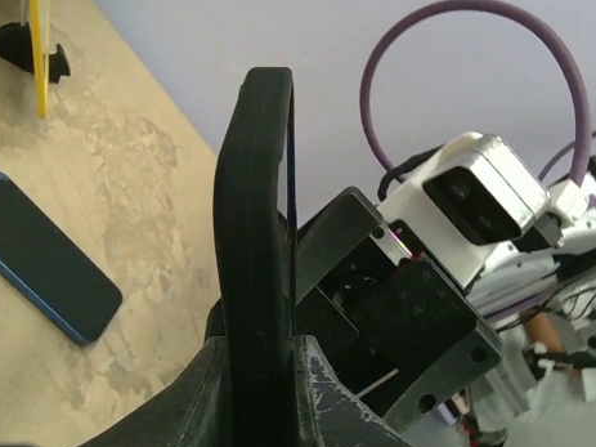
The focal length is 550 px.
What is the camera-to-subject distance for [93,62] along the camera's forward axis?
0.637 m

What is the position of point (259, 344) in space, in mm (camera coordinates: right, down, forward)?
(-8, 24, 108)

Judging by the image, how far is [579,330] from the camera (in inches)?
35.86

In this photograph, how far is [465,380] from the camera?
0.256 metres

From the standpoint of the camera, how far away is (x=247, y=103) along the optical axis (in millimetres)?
117

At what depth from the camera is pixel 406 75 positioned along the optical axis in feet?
2.383

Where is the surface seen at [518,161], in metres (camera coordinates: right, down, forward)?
(0.095, -0.026, 0.240)

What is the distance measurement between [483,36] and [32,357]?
61.0 cm

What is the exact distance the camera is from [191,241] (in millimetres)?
622

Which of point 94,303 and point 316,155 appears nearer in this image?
point 94,303

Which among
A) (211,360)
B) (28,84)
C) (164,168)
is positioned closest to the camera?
(211,360)

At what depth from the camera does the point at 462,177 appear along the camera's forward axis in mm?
244

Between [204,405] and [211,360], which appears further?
[211,360]

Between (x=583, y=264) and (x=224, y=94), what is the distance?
19.58 inches

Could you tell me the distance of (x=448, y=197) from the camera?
26.4 cm

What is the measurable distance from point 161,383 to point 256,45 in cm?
46.1

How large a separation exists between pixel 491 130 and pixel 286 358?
0.699m

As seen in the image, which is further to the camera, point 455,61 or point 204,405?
point 455,61

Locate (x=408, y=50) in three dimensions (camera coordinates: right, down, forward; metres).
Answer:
(0.140, -0.218, 0.712)

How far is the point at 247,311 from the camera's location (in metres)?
0.107

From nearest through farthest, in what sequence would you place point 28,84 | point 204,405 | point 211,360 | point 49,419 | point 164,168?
point 204,405
point 211,360
point 49,419
point 28,84
point 164,168

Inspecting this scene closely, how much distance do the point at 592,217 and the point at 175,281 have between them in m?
0.398
